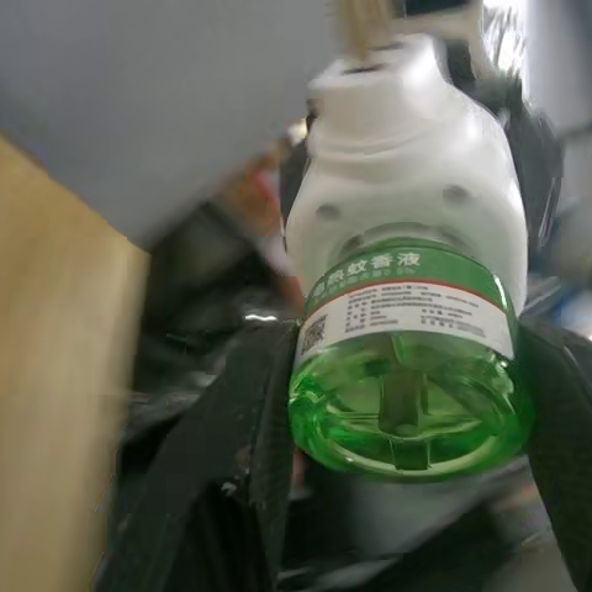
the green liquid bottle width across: 3.5 centimeters
